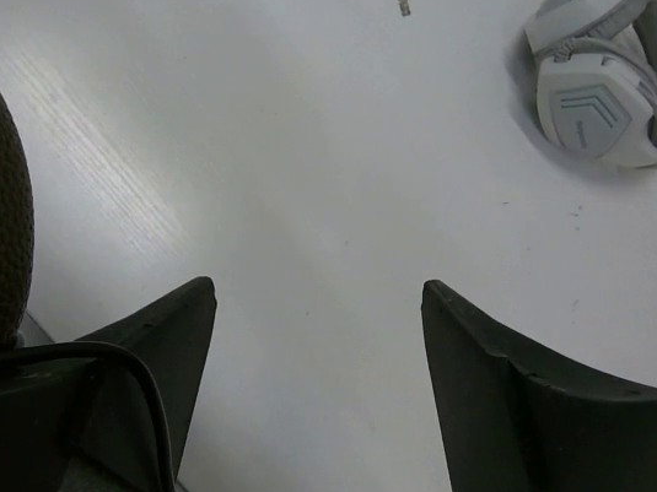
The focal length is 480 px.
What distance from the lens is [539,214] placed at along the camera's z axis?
443mm

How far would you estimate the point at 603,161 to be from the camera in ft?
1.574

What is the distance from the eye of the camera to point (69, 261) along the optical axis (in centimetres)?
31.1

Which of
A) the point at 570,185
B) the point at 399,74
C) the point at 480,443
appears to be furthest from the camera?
the point at 570,185

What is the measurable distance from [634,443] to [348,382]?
328 millimetres

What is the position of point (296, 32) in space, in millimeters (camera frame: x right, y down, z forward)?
(-26, -173, 384)

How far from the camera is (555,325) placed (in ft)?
1.423

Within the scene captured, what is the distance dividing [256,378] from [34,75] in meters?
0.254

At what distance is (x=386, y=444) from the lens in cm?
36.7

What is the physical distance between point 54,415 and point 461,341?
0.239ft

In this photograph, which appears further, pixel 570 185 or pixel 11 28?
pixel 570 185

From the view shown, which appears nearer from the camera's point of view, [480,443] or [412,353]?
[480,443]

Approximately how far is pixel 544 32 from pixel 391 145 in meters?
0.167

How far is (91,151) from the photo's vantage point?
32.3cm

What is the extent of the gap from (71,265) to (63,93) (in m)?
0.117

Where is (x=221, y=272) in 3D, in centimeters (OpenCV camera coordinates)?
(-7.5, 1.9, 34.2)

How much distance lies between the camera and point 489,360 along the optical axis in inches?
3.38

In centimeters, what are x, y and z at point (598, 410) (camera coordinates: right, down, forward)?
(2.7, 1.6, 4.7)

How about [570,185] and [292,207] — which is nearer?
[292,207]

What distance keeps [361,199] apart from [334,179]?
2.7cm

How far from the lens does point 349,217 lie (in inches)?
14.93

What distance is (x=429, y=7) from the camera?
431 mm

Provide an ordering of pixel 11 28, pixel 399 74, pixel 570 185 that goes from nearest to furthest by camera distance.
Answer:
pixel 11 28 → pixel 399 74 → pixel 570 185
